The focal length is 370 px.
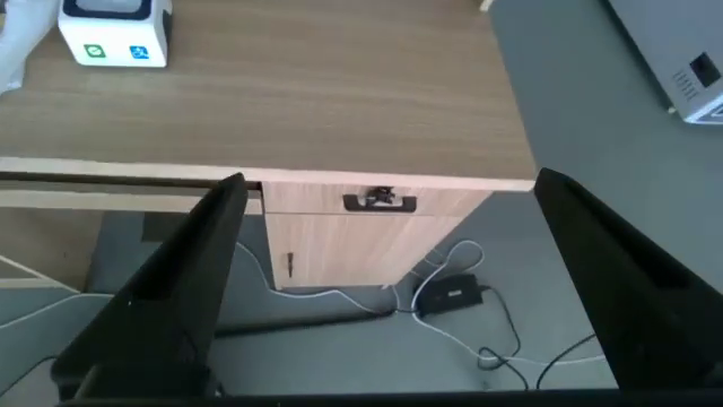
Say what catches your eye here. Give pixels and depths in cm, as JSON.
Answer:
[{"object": "scanner", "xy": [115, 32], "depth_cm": 40.6}]

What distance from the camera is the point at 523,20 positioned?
1.949m

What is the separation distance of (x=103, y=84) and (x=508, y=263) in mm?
1251

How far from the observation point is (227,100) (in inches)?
17.63

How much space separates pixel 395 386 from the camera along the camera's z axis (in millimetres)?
1024

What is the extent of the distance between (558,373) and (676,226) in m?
0.905

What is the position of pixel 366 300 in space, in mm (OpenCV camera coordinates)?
(21, 300, 1118)

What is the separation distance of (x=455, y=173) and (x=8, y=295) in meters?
1.155

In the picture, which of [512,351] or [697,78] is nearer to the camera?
[512,351]

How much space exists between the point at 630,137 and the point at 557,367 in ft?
3.981

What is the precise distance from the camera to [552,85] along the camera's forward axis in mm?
1756

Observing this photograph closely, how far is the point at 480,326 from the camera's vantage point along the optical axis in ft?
3.793

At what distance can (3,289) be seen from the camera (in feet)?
3.039

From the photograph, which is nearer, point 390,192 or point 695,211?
point 390,192

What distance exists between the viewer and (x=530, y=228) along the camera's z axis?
1384 millimetres

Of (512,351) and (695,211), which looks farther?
(695,211)

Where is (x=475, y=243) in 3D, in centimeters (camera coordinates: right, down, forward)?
(41.1, 14.7, 129.6)

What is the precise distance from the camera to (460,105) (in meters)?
0.511
